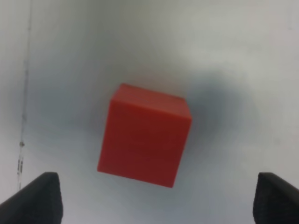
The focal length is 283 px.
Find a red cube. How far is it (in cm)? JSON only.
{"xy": [145, 135], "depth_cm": 14.4}
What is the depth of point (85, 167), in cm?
19.1
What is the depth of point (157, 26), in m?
0.155
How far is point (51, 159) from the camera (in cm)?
19.1
